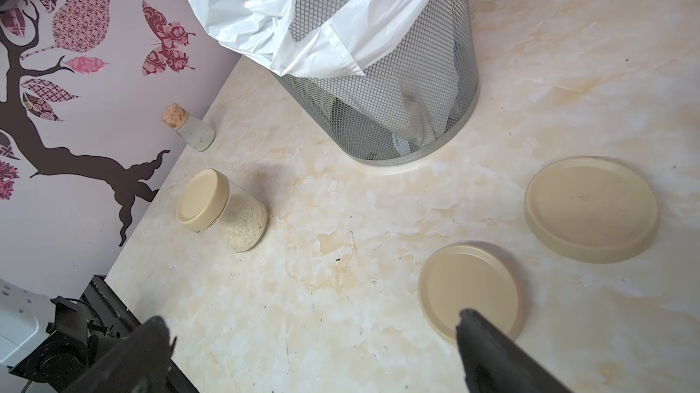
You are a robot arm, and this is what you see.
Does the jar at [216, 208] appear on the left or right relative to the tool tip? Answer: Left
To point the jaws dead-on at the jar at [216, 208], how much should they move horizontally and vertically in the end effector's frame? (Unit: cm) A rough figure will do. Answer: 13 cm to the left, 14 cm down
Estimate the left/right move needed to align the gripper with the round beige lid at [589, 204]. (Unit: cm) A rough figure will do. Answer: 23 cm to the right
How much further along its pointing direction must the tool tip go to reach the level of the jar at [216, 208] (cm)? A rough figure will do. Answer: 26 cm
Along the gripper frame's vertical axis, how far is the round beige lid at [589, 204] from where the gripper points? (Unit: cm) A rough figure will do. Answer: 5 cm down
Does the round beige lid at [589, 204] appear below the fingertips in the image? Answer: No
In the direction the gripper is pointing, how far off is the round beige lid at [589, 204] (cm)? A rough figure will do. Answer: 15 cm
